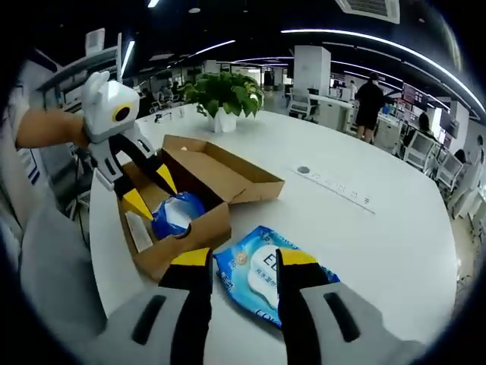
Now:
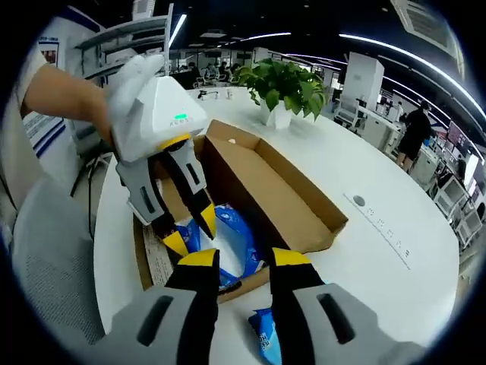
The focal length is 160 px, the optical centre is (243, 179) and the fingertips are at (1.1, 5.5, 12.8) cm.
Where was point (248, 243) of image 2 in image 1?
[201, 210]
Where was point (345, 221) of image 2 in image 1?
[280, 182]
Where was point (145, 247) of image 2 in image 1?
[130, 229]
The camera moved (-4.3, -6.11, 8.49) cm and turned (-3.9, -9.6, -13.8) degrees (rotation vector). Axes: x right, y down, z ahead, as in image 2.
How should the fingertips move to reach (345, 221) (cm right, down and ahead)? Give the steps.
Match in image 1: (280, 182)
Lens distortion: too large to triangulate
Depth ~ 23.3 cm
Right of the camera ~ 17.8 cm
Down from the camera ~ 7.3 cm
Offset = (right, down, depth) - fingertips = (17.8, 7.3, 23.3) - (1.1, 5.5, 12.8) = (16.7, 1.8, 10.5) cm
If I closed now, would that point be between the fingertips? no
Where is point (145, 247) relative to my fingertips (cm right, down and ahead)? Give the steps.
Match in image 1: (130, 229)
Lens distortion: too large to triangulate
Depth ~ 15.4 cm
Right of the camera ~ -11.8 cm
Down from the camera ~ 8.2 cm
Offset = (right, down, depth) - fingertips = (-11.8, 8.2, 15.4) - (1.1, 5.5, 12.8) = (-12.9, 2.7, 2.6) cm
If I closed now, would that point be between the fingertips? no
